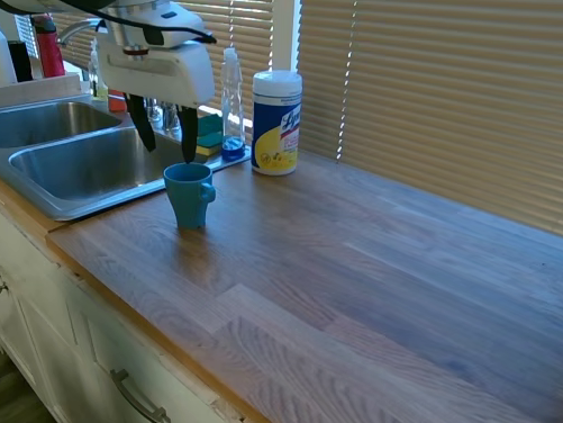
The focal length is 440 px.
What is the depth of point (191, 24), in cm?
53.5
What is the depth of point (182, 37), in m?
0.53
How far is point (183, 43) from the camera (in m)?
0.54
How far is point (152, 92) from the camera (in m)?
0.62
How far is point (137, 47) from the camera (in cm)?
57.1
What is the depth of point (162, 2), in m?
0.54
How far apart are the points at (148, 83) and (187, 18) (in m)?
0.11
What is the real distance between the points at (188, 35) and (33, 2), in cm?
17.1
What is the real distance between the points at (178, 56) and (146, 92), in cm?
10.5
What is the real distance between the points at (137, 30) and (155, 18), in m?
0.03
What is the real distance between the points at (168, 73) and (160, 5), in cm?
7.9
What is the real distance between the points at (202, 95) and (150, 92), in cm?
9.7
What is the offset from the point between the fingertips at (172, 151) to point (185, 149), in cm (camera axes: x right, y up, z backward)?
2.7, -0.5, 4.3
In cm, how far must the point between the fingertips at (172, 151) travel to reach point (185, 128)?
7.7
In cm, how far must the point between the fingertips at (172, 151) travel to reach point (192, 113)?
9.4
